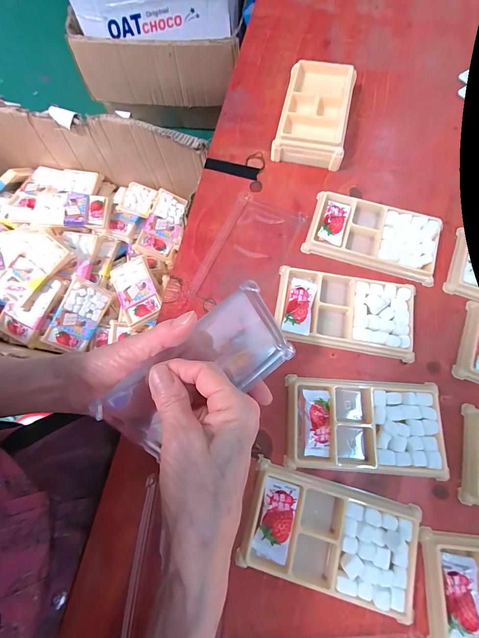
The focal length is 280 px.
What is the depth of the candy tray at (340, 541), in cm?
22.8
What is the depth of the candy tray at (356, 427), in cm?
25.1
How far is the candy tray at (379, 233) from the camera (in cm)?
30.6
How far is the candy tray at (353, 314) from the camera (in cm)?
28.2
